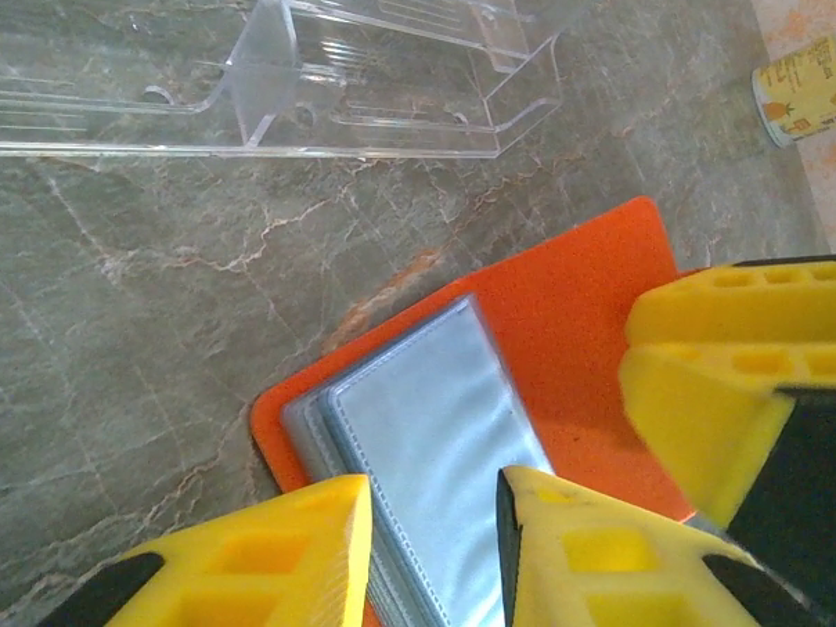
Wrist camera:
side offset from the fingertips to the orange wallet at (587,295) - 0.05 m right.
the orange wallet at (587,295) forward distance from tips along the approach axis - 0.08 m.
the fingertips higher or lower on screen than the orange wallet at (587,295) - Lower.
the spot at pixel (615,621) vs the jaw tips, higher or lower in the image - Lower.
